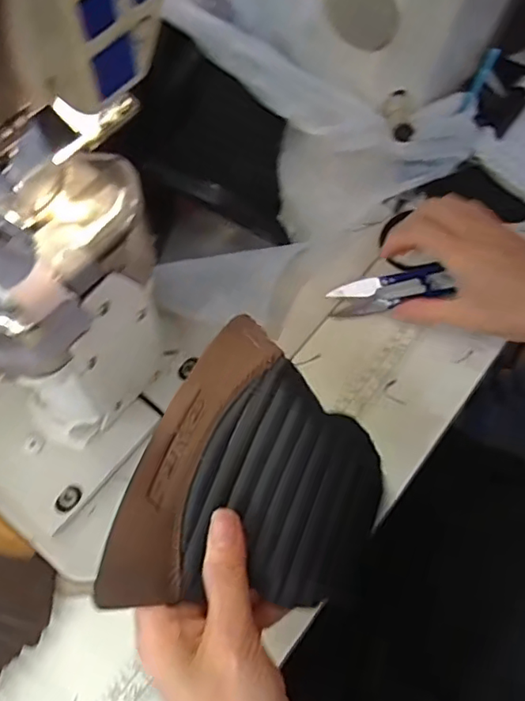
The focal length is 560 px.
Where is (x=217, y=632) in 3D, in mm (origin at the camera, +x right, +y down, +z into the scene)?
(-19, 120, 240)

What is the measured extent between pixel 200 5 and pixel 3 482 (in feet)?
1.043

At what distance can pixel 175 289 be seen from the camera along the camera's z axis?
1.212 ft

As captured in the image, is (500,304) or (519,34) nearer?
(500,304)

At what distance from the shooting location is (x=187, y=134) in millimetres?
423

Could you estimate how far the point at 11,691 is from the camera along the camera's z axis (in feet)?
1.053

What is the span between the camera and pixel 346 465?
0.963ft

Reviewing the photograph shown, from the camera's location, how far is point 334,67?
37.1 centimetres

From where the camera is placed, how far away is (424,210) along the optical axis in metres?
0.374

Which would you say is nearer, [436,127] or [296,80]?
[296,80]

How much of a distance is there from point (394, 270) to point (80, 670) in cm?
34.2

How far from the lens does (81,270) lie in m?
0.230

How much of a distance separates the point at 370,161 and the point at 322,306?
0.377 feet

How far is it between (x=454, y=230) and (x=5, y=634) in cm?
36.2

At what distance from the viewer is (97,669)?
1.068 ft

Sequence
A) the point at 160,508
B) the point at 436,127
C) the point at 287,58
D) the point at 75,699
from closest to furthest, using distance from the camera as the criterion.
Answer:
the point at 160,508, the point at 75,699, the point at 287,58, the point at 436,127

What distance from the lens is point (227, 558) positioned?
0.254m

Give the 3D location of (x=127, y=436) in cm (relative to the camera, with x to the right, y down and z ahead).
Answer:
(-8.9, 5.7, 37.1)

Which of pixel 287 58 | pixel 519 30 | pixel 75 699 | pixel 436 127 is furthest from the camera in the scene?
pixel 519 30

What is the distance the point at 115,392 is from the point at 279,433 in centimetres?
12.2

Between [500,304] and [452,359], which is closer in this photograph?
[500,304]

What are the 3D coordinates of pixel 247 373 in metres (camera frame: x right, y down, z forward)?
(-0.008, 0.012, 0.294)

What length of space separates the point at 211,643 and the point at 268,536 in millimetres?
55
